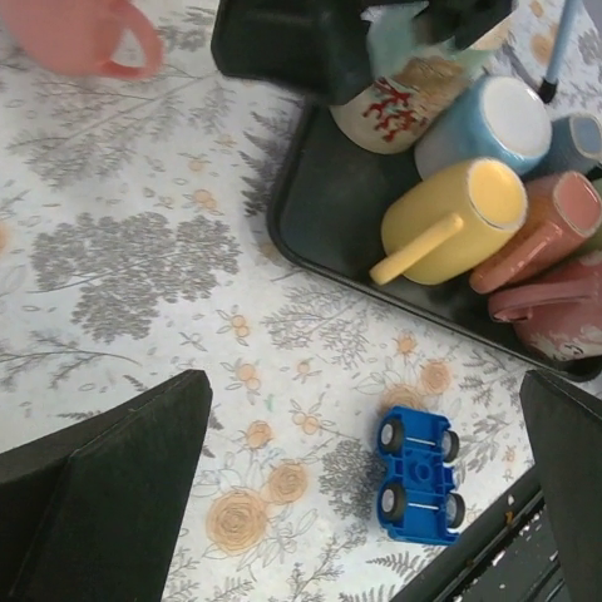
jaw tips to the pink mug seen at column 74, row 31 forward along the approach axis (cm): 25
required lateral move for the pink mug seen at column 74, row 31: left
